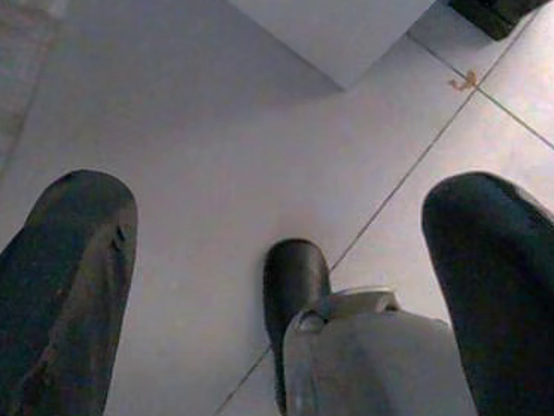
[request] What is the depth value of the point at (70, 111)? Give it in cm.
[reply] around 62.9 cm
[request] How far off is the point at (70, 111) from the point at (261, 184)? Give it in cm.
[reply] around 21.9 cm
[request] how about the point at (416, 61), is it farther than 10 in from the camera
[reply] yep
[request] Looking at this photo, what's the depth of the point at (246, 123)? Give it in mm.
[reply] around 626 mm
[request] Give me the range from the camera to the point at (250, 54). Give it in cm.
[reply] around 62.1 cm
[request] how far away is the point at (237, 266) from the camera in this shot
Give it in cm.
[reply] around 63.5 cm
